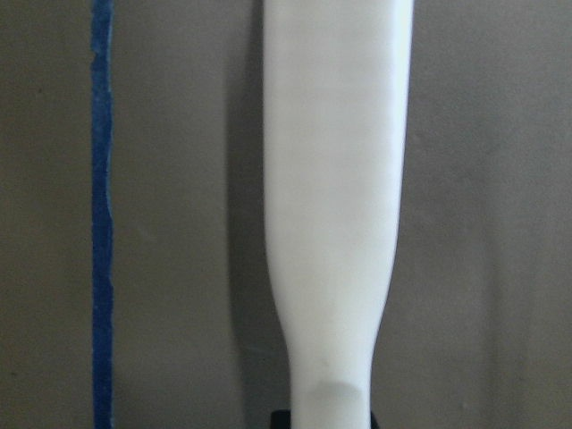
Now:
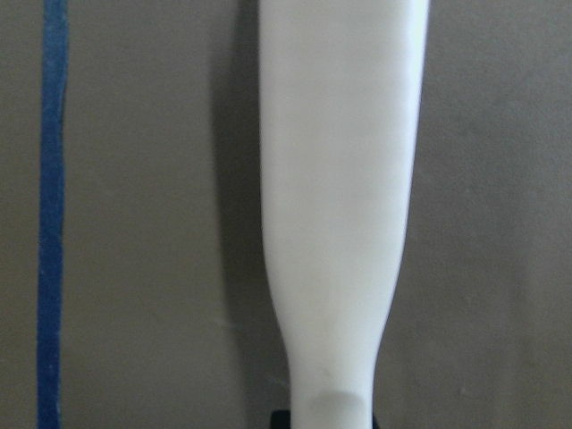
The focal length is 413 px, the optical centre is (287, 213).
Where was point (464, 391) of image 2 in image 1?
[465, 404]
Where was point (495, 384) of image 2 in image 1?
[493, 398]
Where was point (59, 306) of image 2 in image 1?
[111, 336]
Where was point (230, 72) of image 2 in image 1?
[253, 133]
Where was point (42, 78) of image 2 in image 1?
[90, 142]
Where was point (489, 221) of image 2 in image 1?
[484, 255]
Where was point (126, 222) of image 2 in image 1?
[166, 264]
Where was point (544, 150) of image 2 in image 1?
[533, 192]
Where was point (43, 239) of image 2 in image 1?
[95, 280]
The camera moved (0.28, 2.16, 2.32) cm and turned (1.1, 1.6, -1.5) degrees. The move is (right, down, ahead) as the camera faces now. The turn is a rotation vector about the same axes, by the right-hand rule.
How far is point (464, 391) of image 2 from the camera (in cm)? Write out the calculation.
Match in image 1: (465, 404)
Lens distortion: small
With the camera's turn undone = (465, 404) rotated by (-1.1, -1.6, 1.5) degrees = (448, 416)
Parallax in y = 416 − 391 = 25 px
Pixels from centre = 416 − 213 = 203 px
Depth = (focal length × move down − pixels from centre × move ahead) / parallax = (413 × 2.16 − 203 × 2.32) / 25 = (892.08 − 470.96) / 25 = 421.12 / 25 = 16.8 cm
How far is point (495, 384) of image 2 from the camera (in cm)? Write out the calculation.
Match in image 1: (493, 398)
Lens distortion: small
With the camera's turn undone = (493, 398) rotated by (-1.1, -1.6, 1.5) degrees = (476, 410)
Parallax in y = 410 − 384 = 26 px
Pixels from centre = 410 − 213 = 197 px
Depth = (focal length × move down − pixels from centre × move ahead) / parallax = (413 × 2.16 − 197 × 2.32) / 26 = (892.08 − 457.04) / 26 = 435.04 / 26 = 16.7 cm
